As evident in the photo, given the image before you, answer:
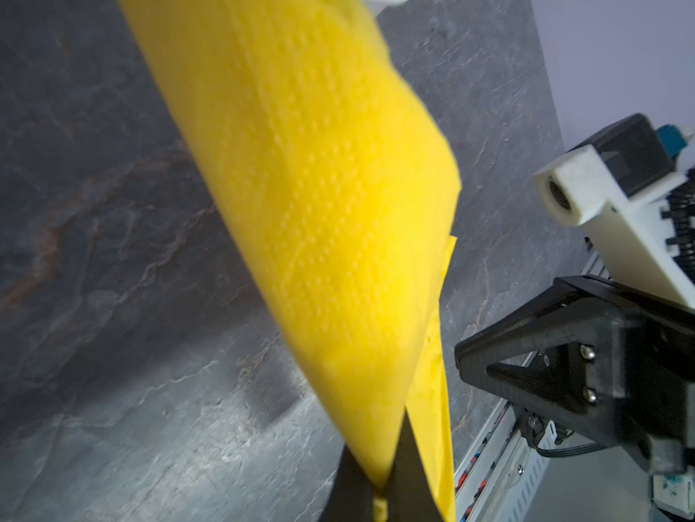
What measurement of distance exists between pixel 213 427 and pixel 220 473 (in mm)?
23

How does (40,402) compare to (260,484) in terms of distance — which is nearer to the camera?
(40,402)

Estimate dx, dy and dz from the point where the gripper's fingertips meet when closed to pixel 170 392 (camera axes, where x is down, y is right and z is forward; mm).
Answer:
(11, -94, 59)

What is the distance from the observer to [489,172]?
1.053 ft

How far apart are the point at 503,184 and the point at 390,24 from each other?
0.20 m

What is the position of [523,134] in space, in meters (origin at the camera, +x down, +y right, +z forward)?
(-0.161, 0.240, 0.375)

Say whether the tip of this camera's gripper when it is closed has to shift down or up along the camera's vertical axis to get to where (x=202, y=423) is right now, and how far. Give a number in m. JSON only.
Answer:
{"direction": "down", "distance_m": 0.029}

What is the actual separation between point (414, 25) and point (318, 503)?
1.206 feet

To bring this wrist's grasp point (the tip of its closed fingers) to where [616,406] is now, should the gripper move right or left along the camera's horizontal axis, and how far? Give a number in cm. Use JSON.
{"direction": "right", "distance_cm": 12.5}

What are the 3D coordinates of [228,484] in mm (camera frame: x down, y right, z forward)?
(111, -63, 165)

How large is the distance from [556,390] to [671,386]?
5.0cm

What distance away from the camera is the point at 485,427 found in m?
0.29

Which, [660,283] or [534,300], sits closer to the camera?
[660,283]

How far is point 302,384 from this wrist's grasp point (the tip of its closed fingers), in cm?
10.4

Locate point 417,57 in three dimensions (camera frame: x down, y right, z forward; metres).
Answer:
(-0.179, 0.067, 0.267)

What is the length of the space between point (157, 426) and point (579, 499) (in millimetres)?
540

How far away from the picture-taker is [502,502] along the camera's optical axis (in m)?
0.30

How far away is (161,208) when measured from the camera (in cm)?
15.6

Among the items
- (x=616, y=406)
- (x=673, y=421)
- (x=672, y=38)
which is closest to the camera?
(x=673, y=421)

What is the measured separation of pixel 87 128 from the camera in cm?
14.3

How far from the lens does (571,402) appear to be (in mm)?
148

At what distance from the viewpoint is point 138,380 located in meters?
0.15

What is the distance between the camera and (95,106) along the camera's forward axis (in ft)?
0.48

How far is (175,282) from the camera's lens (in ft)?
0.52

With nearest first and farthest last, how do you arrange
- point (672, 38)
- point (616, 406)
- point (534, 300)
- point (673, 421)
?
point (673, 421)
point (616, 406)
point (534, 300)
point (672, 38)

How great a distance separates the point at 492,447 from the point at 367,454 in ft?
1.01
